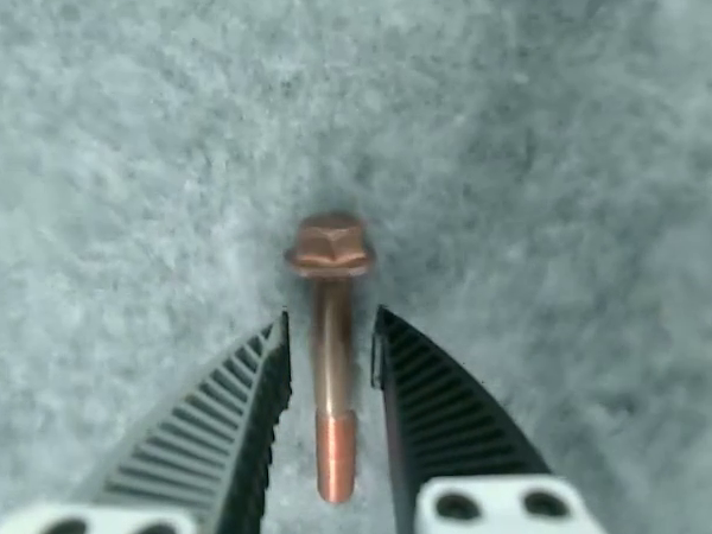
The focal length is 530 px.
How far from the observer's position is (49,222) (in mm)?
124

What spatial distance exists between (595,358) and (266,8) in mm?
111

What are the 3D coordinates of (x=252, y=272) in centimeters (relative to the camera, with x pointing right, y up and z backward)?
(-2.5, -0.1, -12.8)

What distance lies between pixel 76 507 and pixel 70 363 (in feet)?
0.234

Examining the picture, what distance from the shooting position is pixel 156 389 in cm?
13.6

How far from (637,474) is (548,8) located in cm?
11.8

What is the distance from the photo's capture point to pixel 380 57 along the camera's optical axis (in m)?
0.114

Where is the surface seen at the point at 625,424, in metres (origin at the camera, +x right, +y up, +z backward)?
(0.070, -0.041, -0.139)

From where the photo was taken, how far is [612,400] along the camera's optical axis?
137 millimetres

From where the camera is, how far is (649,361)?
0.442 feet

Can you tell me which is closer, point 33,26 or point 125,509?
point 125,509

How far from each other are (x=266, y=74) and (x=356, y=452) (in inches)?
3.78

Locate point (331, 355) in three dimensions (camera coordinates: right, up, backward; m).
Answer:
(-0.006, -0.021, -0.125)

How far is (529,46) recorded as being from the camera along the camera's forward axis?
0.374 ft

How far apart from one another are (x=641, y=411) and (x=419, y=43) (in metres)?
0.106

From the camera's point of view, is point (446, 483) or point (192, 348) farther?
point (192, 348)

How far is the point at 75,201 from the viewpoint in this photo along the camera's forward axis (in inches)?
4.80

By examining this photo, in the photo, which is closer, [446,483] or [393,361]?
[446,483]

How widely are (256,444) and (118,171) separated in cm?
6.9

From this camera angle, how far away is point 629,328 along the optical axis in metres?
0.132

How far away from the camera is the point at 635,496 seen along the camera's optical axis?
14.6 centimetres
